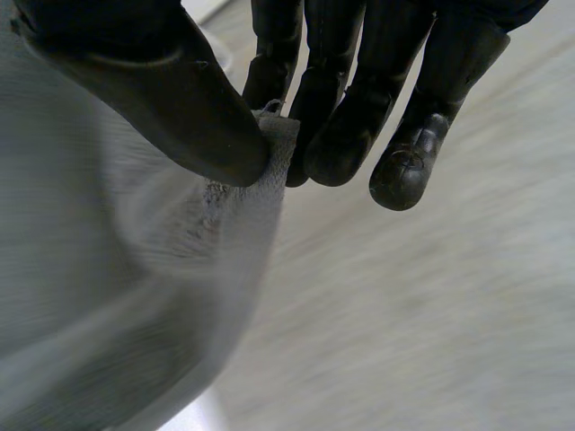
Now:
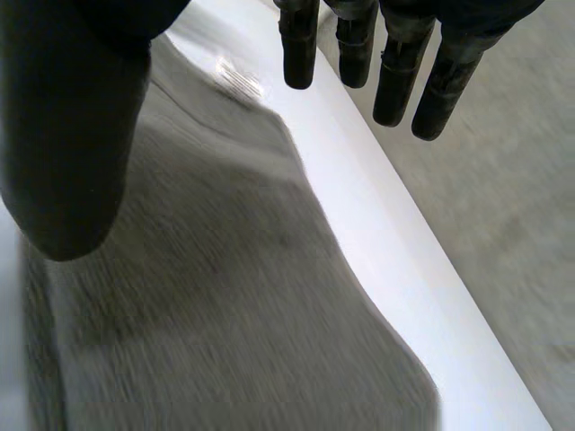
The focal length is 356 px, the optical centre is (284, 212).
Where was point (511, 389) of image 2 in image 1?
out of view
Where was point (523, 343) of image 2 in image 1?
[221, 404]
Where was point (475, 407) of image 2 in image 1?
out of view
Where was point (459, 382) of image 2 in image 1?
out of view
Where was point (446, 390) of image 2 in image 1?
out of view
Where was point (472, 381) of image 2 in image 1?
out of view
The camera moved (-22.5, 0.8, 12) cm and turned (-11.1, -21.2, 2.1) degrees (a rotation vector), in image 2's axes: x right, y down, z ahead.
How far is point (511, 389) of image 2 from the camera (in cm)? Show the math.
Same point in image 1: out of view, so can't triangulate
Depth by eye ≈ 47.8 cm
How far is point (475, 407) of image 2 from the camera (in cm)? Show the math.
Same point in image 1: out of view, so can't triangulate
Depth by eye ≈ 38.0 cm
